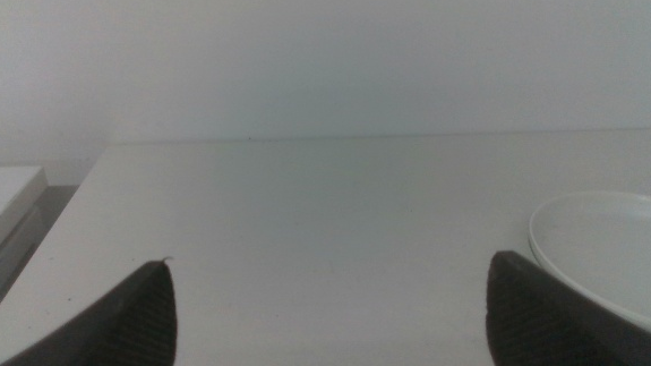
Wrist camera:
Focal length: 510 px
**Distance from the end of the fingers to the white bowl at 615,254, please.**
I'd put it at 38.2 centimeters.

